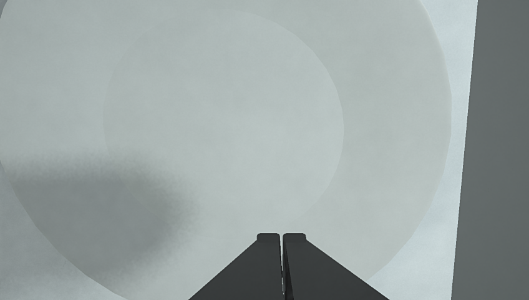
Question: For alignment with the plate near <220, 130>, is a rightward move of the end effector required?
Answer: No.

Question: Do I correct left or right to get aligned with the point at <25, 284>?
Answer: left

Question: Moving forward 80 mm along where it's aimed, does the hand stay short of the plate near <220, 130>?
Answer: Yes.

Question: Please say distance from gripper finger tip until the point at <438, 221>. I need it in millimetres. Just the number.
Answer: 166

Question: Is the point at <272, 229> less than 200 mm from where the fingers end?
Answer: Yes.

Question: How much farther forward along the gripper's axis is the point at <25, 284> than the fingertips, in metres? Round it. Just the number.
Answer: 0.12

